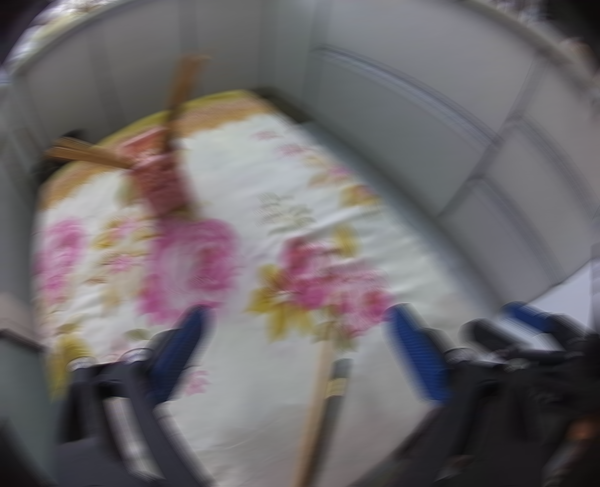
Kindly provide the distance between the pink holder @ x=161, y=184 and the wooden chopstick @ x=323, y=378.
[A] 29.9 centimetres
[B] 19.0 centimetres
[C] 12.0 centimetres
A
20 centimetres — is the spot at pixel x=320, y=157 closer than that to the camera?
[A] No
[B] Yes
A
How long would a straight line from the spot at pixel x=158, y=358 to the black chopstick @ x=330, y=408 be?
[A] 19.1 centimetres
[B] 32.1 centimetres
A
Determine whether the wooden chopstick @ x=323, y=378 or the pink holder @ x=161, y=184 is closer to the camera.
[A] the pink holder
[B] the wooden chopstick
B
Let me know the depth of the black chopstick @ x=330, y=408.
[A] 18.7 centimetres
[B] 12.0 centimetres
A
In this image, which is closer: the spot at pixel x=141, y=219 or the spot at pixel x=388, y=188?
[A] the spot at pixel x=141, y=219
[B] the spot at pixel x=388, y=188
A
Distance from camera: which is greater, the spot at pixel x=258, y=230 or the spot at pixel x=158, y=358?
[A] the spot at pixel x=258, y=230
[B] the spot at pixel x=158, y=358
A
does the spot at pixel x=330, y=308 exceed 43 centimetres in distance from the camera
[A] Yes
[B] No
B
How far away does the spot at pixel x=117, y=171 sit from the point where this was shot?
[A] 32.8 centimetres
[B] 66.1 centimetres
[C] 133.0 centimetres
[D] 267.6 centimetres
A
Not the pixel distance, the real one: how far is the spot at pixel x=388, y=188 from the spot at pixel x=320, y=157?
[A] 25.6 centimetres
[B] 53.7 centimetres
B
